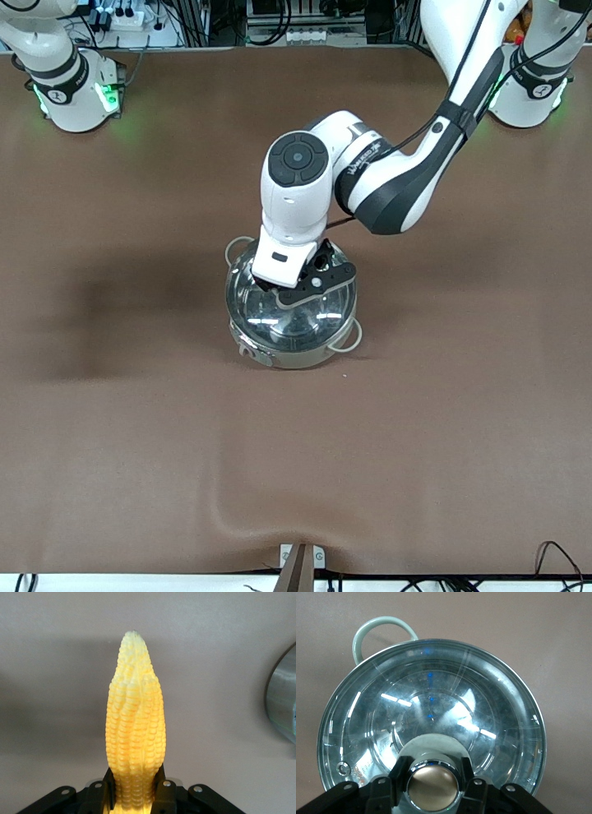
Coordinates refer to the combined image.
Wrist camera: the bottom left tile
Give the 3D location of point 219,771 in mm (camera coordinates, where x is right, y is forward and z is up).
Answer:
(164, 414, -158)

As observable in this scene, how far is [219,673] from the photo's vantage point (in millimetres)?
332

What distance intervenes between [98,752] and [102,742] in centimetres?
3.2

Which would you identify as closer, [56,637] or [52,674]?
[56,637]

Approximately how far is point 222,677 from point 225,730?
117mm

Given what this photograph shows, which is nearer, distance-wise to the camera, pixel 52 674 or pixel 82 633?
pixel 82 633

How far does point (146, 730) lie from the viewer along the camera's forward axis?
12.1cm

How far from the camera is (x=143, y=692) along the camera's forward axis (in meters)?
0.115

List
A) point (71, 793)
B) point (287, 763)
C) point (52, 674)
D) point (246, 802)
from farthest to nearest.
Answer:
point (246, 802), point (287, 763), point (52, 674), point (71, 793)

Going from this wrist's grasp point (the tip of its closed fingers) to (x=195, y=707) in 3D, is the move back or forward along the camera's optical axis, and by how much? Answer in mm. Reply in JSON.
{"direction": "forward", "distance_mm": 194}

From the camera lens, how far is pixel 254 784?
42.2 cm

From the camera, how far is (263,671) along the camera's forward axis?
1.070ft

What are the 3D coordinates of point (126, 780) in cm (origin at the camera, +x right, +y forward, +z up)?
(-1.6, 12.7, -5.5)

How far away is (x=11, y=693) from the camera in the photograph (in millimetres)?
367

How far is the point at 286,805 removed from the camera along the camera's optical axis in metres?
0.442

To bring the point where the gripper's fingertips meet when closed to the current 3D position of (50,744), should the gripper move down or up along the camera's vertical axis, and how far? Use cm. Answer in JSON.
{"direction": "down", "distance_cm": 3.5}

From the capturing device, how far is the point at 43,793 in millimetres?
464

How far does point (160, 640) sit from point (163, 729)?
0.748ft

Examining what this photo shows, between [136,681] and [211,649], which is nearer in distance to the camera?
[136,681]

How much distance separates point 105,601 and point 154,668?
137 millimetres

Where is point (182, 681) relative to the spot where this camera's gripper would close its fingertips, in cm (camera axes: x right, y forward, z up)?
(7.4, 17.7, 10.1)

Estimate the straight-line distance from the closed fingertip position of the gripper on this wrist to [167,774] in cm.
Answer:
28.6

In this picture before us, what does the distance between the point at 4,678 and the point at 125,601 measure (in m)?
0.285

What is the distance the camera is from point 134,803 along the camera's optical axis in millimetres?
131

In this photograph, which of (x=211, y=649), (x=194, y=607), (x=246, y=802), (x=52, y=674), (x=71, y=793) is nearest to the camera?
(x=71, y=793)

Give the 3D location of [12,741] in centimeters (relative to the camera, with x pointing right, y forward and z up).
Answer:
(-31.6, 41.1, -8.8)

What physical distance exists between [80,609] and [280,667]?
35.8 cm
